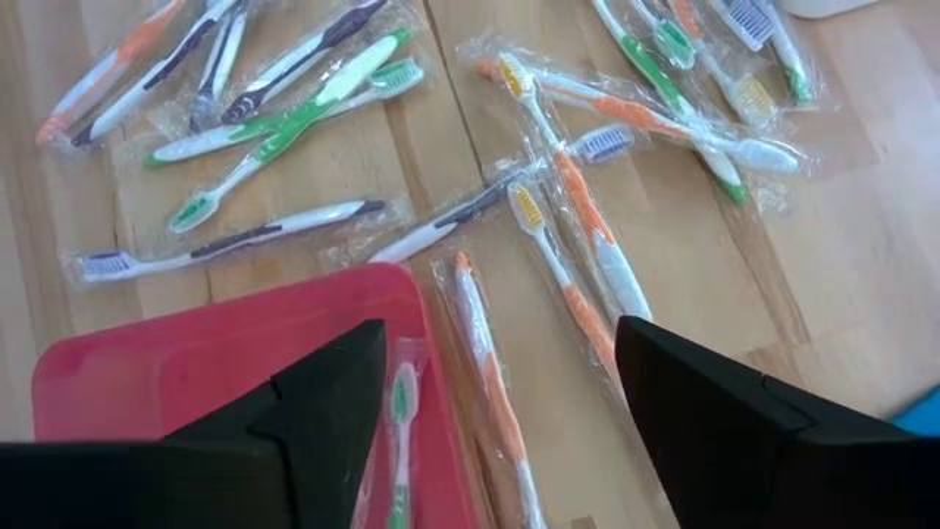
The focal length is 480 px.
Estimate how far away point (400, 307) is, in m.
0.272
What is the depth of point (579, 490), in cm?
25.3
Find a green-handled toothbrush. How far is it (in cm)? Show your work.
Location: (338, 88)
Edges: (171, 230), (405, 29)
Size in pixels = sqrt((405 - 171)^2 + (230 - 29)^2) = 308 px
Physical size ≈ 18.4 cm
Distance = focal length * physical size / size in pixels = 480 * 18.4 / 308 = 28.7 cm
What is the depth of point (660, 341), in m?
0.091
